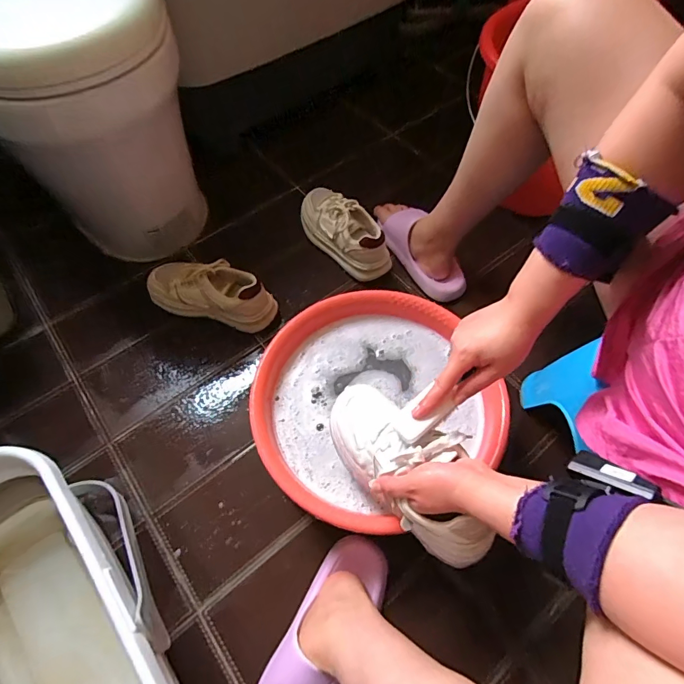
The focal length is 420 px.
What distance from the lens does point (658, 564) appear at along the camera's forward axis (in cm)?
27.3

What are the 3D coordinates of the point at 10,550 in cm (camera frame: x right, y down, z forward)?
(-45.6, 28.7, 58.2)

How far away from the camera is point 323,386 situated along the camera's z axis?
0.659 metres

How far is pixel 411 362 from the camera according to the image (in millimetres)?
678

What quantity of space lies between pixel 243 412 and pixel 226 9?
0.866 meters

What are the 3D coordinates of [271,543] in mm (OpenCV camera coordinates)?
(-104, 297, 624)

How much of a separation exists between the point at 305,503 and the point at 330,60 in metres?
1.075

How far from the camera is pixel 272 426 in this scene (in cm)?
62.6

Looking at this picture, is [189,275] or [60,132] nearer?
[60,132]

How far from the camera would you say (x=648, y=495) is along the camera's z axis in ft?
1.120

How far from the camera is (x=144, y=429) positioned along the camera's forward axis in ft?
2.379

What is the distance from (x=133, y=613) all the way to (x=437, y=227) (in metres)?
0.702

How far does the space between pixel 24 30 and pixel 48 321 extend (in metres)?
0.525

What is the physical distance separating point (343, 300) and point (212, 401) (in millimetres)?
289

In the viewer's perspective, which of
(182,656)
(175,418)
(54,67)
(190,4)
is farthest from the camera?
(190,4)

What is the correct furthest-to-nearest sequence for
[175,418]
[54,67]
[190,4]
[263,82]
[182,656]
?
[263,82]
[190,4]
[175,418]
[182,656]
[54,67]

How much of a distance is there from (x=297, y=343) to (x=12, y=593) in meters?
0.511

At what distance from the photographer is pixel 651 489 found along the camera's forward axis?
34.7cm

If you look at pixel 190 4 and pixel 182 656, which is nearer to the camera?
pixel 182 656

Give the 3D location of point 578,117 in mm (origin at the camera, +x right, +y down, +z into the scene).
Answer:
(263, -249, 470)

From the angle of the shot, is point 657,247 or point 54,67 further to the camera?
point 54,67

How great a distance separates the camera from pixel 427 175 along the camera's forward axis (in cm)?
112.1

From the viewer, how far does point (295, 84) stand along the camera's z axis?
3.506 feet
